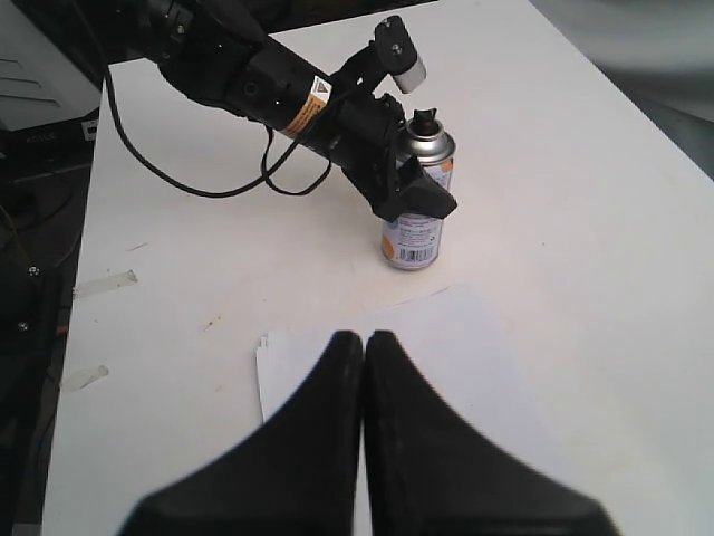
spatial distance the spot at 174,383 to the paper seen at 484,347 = 278 millimeters
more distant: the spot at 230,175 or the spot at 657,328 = the spot at 230,175
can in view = yes
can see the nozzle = yes
